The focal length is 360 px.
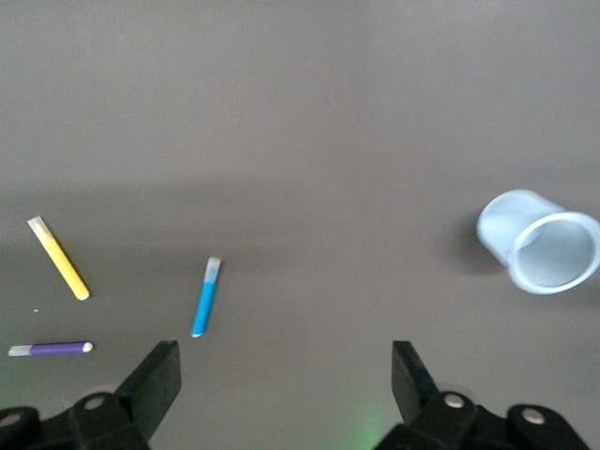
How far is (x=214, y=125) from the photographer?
42.4 cm

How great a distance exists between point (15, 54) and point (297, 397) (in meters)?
0.592

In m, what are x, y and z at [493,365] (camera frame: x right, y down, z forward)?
(0.286, 0.208, 0.538)

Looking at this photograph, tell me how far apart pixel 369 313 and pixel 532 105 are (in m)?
0.324

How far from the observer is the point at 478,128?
411mm

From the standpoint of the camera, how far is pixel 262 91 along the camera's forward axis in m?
0.407

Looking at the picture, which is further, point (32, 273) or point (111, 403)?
point (32, 273)

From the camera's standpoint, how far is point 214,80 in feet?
1.329

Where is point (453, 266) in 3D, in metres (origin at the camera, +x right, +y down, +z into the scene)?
(0.200, 0.053, 0.479)

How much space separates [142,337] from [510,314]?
1.768ft

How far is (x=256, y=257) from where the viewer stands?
0.488 metres

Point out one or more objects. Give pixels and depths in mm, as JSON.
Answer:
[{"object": "blue cup", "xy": [541, 244], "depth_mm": 439}, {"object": "blue marker", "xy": [205, 297], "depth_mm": 505}]

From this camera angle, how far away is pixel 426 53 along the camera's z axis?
1.263 ft

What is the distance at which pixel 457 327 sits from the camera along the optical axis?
51.5 centimetres

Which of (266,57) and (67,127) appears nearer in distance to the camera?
(266,57)

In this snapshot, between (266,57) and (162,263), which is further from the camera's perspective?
(162,263)

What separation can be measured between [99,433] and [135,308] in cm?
48.9

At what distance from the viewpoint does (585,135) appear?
408 mm
